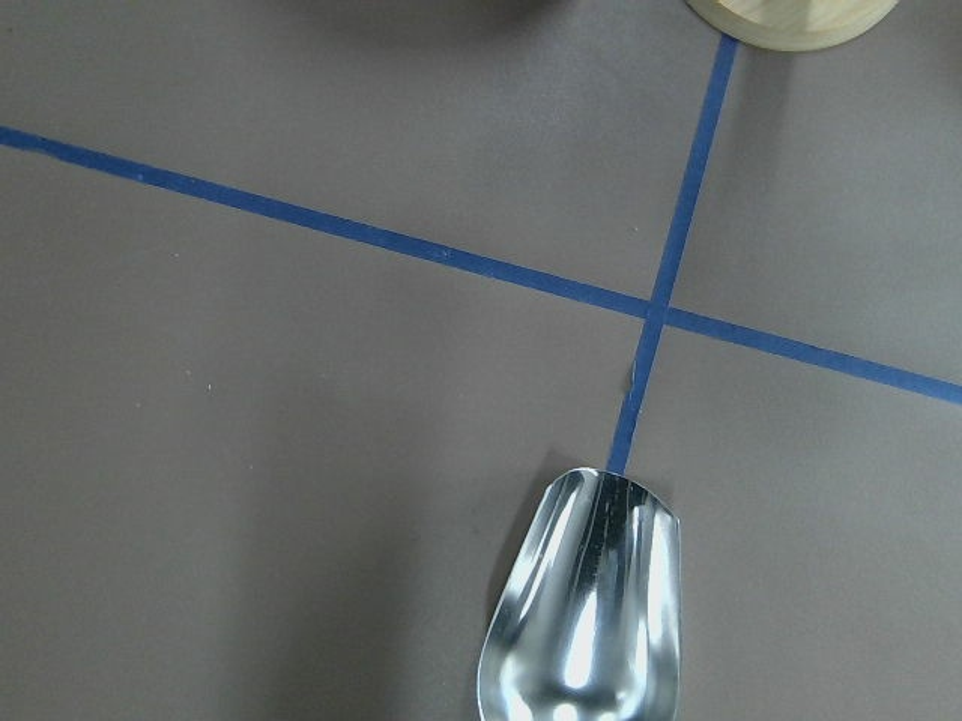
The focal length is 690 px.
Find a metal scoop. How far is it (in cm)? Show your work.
Position in the image: (582, 639)
Edges: (502, 594), (678, 594)
Span in pixels = 678 - 502 = 176 px
Real span: about 9.0 cm
Depth = focal length * real span / span in pixels = 690 * 9.0 / 176 = 35.3 cm
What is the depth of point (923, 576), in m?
0.37
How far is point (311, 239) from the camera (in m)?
0.37
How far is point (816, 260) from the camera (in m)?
0.38
